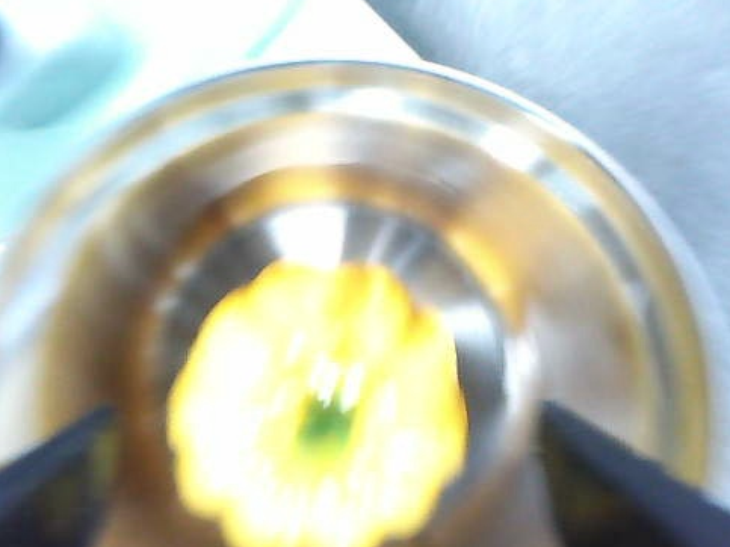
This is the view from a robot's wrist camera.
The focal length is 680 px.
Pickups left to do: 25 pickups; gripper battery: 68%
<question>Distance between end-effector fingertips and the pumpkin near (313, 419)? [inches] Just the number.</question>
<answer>1.8</answer>
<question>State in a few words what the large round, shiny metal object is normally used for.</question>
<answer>holding or serving food</answer>
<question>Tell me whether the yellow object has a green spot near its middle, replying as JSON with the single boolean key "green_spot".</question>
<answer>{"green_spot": true}</answer>
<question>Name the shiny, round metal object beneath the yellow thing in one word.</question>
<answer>Bowl</answer>
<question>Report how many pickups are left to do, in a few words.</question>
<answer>25 pickups</answer>
